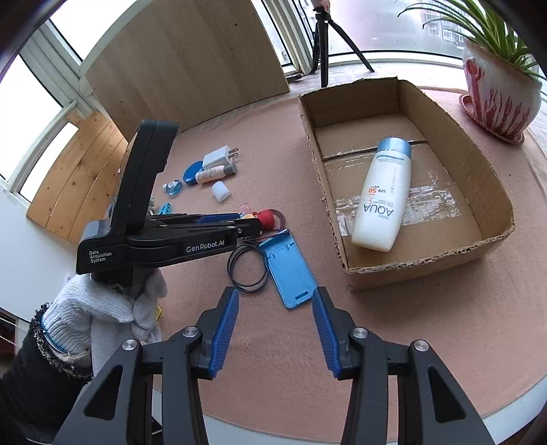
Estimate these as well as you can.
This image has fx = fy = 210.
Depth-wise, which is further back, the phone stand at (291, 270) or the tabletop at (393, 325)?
The phone stand.
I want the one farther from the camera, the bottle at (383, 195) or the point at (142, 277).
The bottle at (383, 195).
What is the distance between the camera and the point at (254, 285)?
215 mm.
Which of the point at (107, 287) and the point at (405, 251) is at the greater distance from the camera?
The point at (405, 251).
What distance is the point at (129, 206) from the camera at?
111 mm.
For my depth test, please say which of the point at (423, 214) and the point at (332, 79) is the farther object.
The point at (332, 79).
